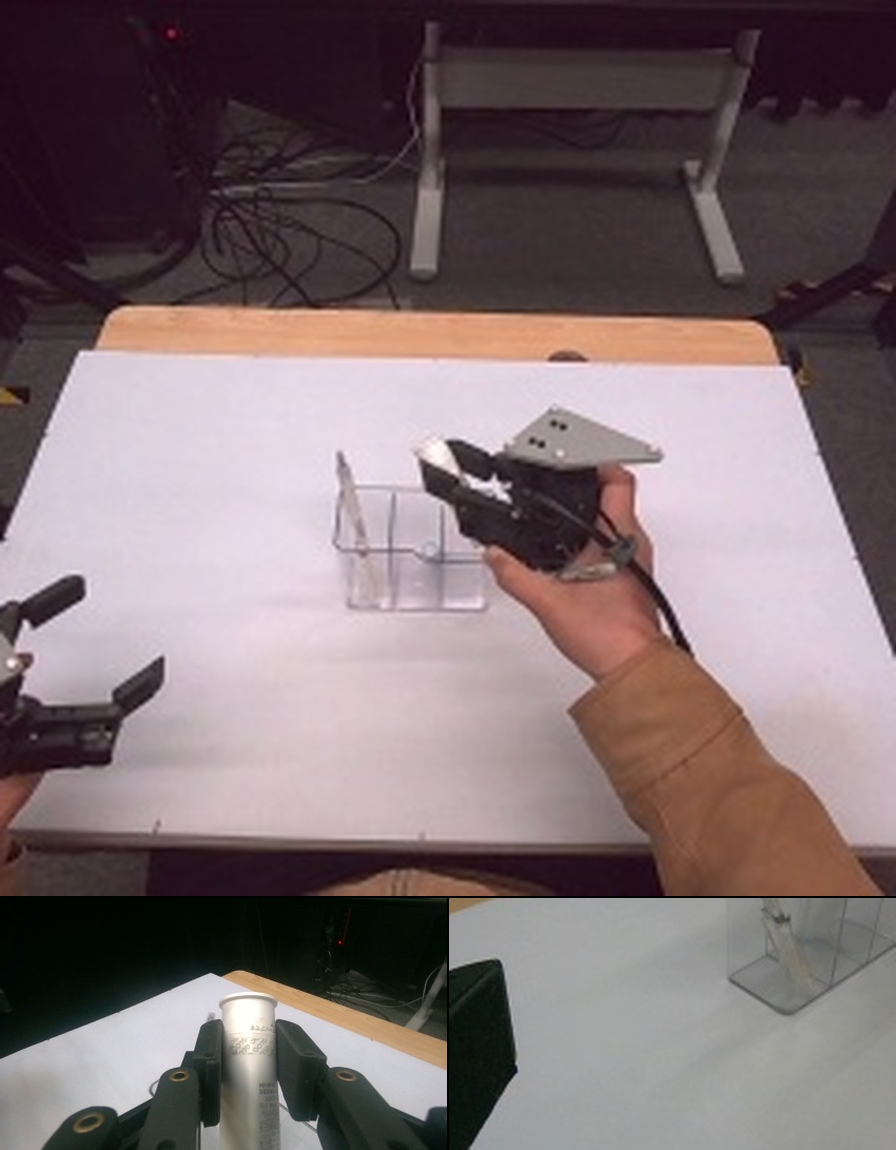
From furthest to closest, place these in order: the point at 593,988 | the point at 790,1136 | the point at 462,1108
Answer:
the point at 593,988 > the point at 790,1136 > the point at 462,1108

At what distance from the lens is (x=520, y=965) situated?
0.370m

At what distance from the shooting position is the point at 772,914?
260 mm

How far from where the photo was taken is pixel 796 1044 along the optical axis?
279 millimetres

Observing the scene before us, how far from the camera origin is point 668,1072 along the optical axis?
271mm

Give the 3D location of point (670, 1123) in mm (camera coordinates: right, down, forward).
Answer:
(-1, 52, 245)

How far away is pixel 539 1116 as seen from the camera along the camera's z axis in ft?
0.835

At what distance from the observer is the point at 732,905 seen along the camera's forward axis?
28.6cm

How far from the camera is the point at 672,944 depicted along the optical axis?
375 mm

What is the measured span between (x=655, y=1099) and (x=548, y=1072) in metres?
0.069

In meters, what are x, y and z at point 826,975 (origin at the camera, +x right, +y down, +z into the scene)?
(0.101, -0.032, 0.301)

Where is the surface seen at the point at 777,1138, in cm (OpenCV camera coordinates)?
(5.2, 5.7, 23.2)

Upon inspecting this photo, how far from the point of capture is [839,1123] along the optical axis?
0.769 ft

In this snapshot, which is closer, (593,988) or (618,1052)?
(618,1052)

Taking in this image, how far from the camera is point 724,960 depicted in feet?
1.148

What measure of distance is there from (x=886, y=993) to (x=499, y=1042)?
0.935ft

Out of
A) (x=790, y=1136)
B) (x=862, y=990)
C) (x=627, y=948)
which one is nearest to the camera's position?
(x=790, y=1136)

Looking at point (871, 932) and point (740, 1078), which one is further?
point (871, 932)

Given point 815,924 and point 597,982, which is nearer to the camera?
point 815,924

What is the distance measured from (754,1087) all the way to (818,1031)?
0.200ft

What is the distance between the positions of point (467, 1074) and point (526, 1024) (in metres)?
0.249

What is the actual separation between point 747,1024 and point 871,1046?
7.5cm

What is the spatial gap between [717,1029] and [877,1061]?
96 mm
